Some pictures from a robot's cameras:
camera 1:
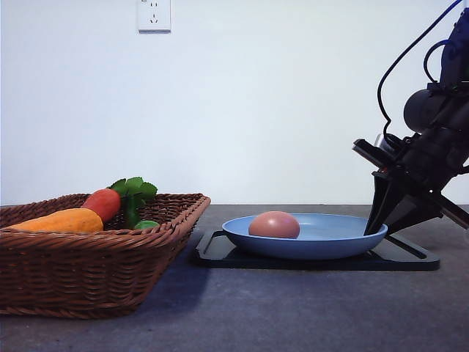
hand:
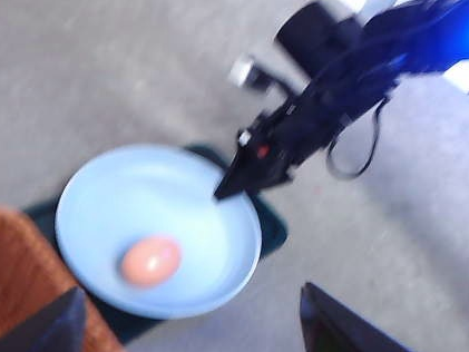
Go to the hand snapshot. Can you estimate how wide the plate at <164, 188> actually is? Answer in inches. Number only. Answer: 8.2
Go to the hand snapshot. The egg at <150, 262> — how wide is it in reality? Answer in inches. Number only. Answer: 2.3
